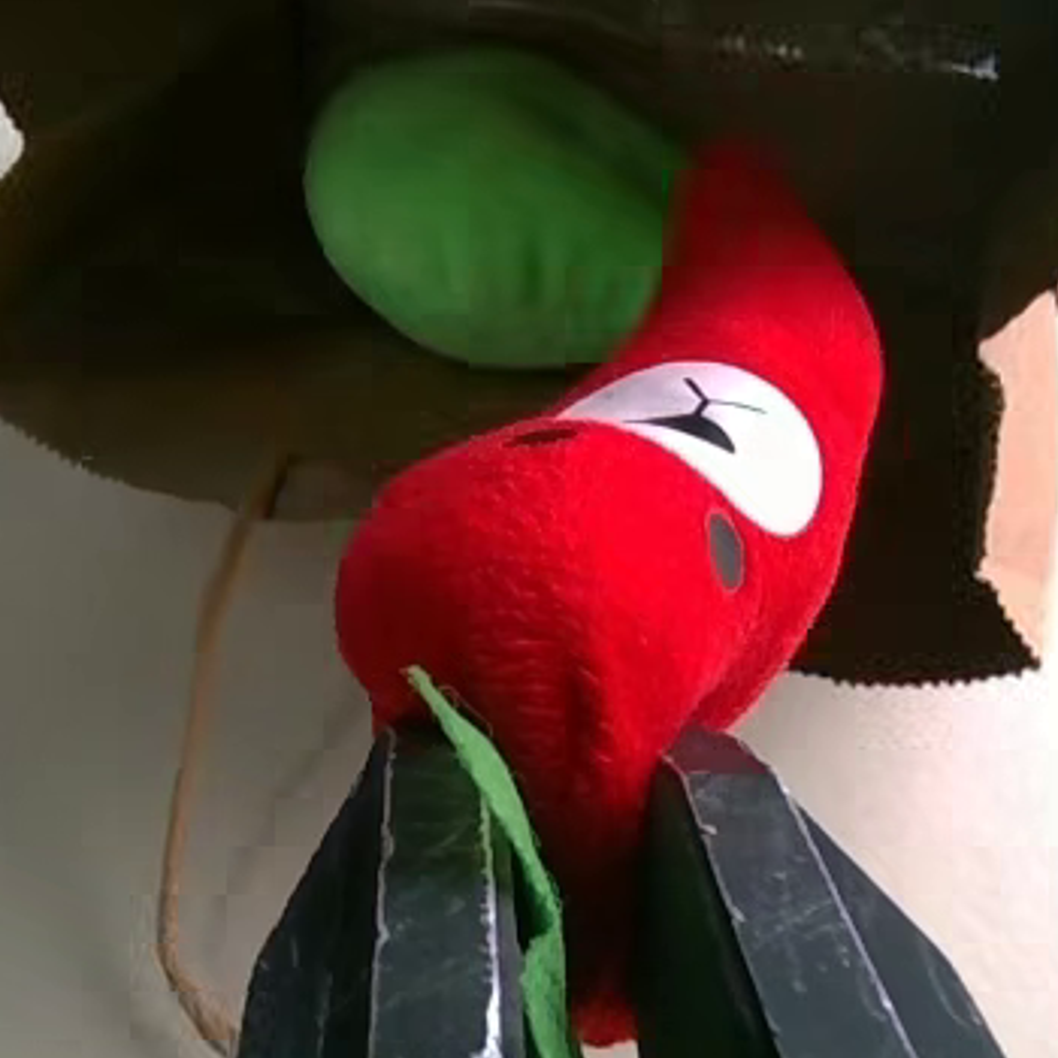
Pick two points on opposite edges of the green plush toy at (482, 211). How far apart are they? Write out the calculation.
True size: about 5.1 cm
Endpoints: (408, 336), (567, 72)
Apparent size = sqrt((567 - 408)^2 + (336 - 72)^2) = 308 px
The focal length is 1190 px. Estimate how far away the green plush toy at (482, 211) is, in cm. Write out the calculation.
Depth = focal length * true size / apparent size = 1190 * 5.1 / 308 = 19.7 cm
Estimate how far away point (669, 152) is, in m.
0.197
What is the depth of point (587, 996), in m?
0.084
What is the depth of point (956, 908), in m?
0.204
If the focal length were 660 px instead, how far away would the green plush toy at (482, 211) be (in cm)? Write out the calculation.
Depth = focal length * true size / apparent size = 660 * 5.1 / 308 = 10.9 cm
